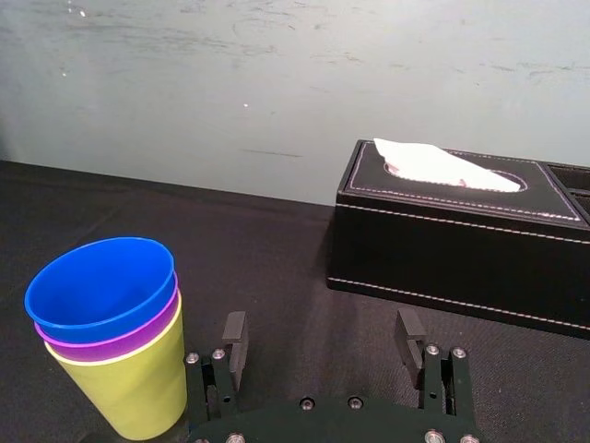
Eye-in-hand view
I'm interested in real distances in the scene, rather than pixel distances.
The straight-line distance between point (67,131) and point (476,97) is 83.9 cm.
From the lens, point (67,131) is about 81.3 cm away.
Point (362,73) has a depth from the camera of 59.8 cm.
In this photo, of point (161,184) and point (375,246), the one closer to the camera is point (375,246).
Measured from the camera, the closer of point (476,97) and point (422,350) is point (422,350).
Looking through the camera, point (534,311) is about 27.8 cm away.
